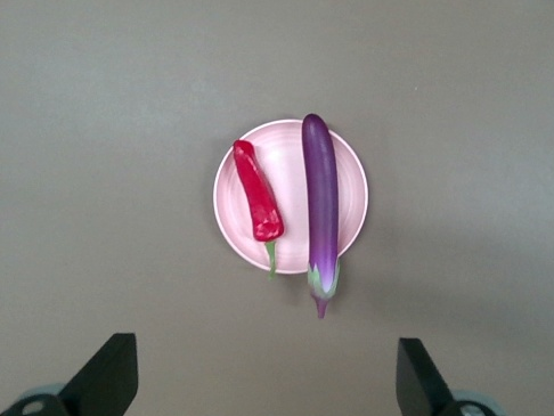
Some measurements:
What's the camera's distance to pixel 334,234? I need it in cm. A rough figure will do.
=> About 54 centimetres.
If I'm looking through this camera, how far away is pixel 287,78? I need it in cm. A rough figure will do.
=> Maybe 58 centimetres.
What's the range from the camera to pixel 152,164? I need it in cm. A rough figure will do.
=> The depth is 60 centimetres.
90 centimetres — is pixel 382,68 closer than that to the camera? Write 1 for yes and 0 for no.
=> 1
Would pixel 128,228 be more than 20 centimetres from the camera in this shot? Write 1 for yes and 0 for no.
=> 1
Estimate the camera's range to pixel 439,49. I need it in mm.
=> About 574 millimetres from the camera.
